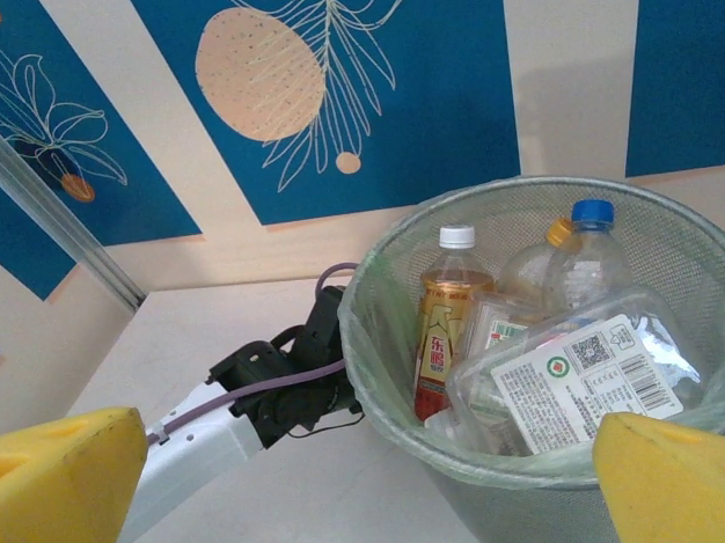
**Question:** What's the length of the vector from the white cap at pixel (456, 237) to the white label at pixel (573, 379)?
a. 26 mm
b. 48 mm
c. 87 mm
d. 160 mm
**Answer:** d

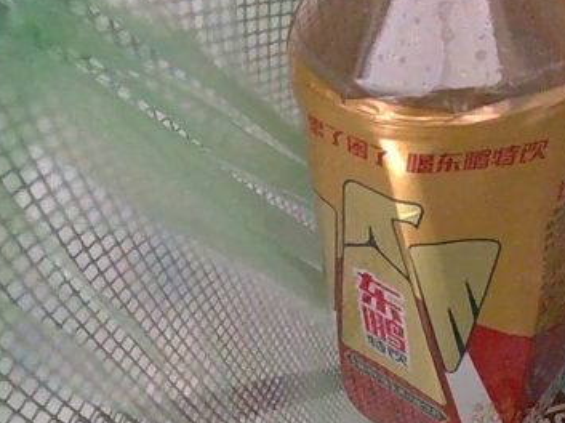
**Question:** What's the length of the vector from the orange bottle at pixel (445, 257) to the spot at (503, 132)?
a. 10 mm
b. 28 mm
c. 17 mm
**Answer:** b

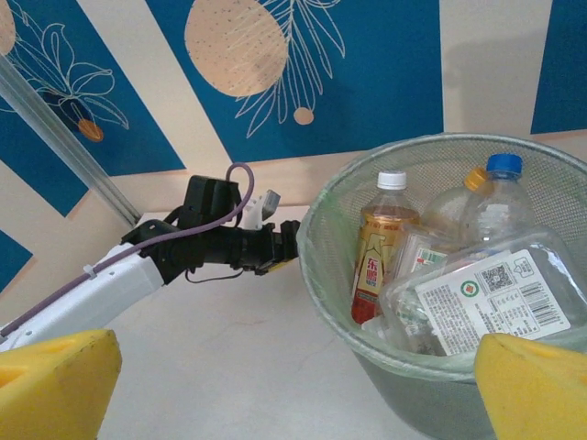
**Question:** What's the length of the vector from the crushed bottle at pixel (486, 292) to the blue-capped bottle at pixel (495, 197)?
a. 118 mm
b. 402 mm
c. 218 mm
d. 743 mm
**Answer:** a

